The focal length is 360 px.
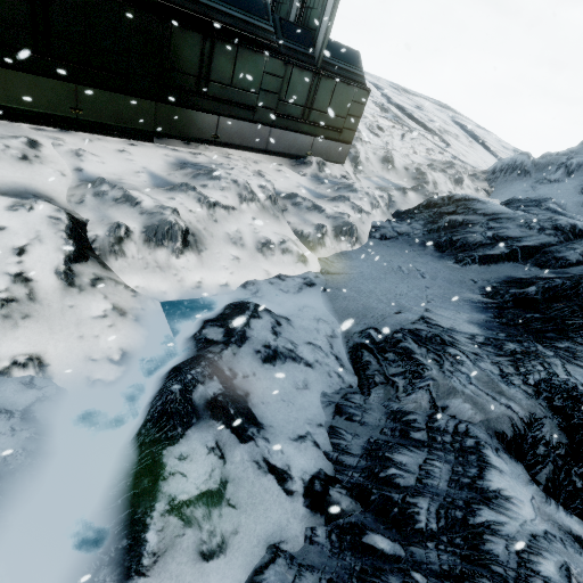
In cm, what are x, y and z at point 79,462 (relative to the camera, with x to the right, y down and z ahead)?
(-226, 183, 373)

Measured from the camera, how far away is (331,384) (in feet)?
18.0

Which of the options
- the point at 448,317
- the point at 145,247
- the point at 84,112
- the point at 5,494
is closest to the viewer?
the point at 5,494

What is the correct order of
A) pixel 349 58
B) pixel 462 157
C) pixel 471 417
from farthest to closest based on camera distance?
pixel 462 157, pixel 349 58, pixel 471 417

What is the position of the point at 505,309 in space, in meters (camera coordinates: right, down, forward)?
(4.29, 0.37, 7.42)

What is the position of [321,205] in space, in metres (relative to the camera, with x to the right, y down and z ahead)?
(0.81, -2.32, 10.08)

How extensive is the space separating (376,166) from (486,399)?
45.8 feet

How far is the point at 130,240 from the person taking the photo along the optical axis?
248 inches

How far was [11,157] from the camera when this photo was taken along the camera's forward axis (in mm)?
6829

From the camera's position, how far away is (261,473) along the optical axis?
378cm

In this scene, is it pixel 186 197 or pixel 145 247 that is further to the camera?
pixel 186 197

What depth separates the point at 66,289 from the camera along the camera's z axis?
5.03 m

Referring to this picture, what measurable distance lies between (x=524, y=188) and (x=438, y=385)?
2175 centimetres

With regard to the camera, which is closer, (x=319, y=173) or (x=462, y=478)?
(x=462, y=478)

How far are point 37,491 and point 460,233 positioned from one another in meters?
10.6

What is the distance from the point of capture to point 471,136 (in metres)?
39.9

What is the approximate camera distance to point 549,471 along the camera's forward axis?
13.2 feet

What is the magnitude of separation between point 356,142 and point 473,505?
16.5 meters

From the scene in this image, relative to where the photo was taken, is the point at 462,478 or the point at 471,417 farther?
the point at 471,417

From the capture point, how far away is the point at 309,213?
32.2ft

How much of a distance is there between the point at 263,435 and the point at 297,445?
431mm

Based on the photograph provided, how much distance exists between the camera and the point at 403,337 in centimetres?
603

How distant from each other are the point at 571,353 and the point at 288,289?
4.78m
